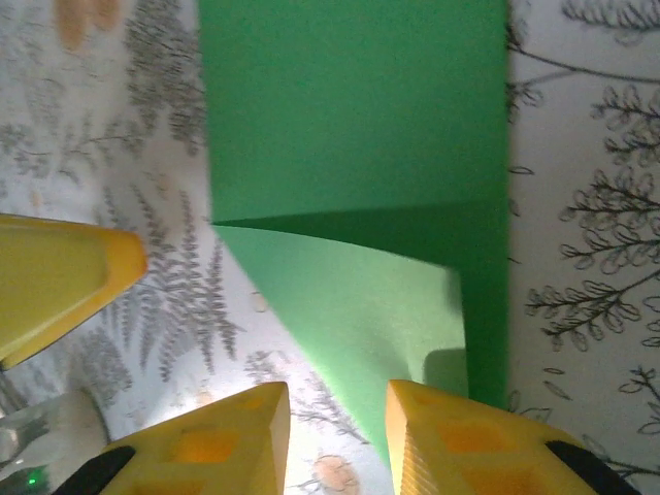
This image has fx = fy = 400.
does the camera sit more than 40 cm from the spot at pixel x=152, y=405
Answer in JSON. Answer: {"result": false}
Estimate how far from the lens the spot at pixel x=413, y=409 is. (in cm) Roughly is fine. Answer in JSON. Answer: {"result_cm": 7}
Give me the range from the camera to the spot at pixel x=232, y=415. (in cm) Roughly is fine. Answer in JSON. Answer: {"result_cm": 7}
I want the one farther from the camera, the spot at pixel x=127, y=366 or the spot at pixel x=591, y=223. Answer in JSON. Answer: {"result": "spot at pixel x=127, y=366"}
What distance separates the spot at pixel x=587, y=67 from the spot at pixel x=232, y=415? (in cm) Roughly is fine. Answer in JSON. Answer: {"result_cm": 9}
